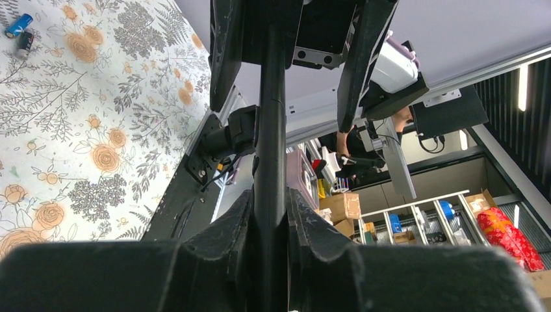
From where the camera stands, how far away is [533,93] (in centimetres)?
329.8

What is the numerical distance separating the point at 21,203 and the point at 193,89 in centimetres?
42.8

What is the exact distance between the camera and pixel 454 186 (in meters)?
4.255

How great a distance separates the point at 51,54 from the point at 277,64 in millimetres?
383

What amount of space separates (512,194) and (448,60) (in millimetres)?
4052

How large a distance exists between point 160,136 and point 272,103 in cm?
42.8

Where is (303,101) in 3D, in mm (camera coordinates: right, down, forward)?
(51, -112, 544)

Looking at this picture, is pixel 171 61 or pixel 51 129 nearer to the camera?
pixel 51 129

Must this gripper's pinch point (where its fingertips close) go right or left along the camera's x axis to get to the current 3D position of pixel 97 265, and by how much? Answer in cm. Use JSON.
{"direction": "left", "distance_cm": 1.8}

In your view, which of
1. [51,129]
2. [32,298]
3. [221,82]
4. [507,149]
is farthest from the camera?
[507,149]

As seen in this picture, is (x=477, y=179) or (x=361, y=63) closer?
(x=361, y=63)

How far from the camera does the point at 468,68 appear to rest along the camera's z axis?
0.792 meters

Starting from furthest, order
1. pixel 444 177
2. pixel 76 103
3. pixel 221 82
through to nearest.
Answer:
pixel 444 177 → pixel 76 103 → pixel 221 82

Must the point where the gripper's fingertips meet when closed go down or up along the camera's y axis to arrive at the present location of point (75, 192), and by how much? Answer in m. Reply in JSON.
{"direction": "down", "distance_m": 0.022}

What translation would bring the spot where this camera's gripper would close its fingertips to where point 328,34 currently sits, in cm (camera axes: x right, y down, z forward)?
(4.0, -10.9, 5.3)

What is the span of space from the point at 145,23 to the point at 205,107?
0.697 ft

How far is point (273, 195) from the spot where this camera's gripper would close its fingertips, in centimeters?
4.2

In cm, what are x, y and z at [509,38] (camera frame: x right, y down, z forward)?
(61.2, -31.9, 72.9)

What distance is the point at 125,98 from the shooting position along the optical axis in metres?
0.461

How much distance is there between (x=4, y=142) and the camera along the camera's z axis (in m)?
0.293

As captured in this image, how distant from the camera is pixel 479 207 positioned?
3610 mm

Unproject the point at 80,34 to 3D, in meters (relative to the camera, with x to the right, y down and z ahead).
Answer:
(-0.298, -0.189, 0.419)

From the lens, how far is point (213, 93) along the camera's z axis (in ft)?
0.472

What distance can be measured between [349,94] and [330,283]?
4.71 inches

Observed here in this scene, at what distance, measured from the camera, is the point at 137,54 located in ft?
1.706

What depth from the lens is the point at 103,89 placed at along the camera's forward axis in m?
0.426

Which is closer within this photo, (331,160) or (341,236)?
(341,236)
